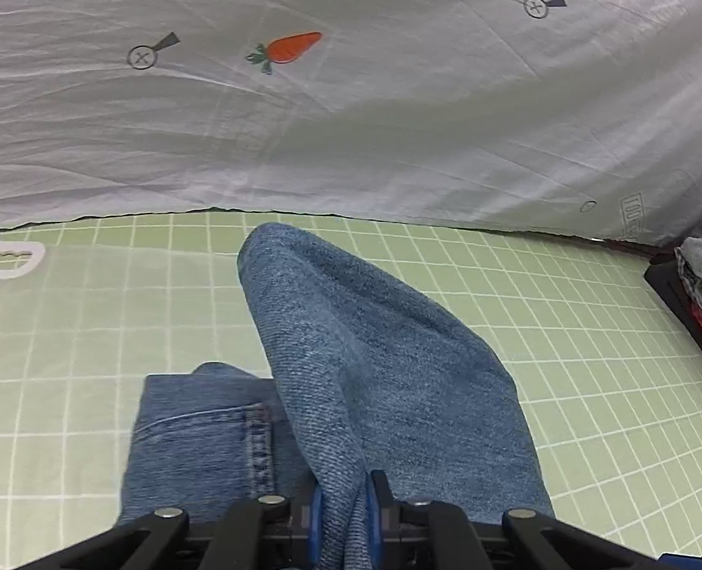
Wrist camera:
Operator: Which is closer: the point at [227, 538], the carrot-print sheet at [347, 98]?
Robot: The point at [227, 538].
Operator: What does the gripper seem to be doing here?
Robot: It seems to be lifting or folding a piece of blue denim clothing on a checked surface.
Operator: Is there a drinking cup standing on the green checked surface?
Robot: No, there's no cup in view.
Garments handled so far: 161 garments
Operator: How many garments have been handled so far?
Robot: 161 garments
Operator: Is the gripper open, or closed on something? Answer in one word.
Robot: Closed
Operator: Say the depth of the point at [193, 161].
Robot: 48 centimeters.
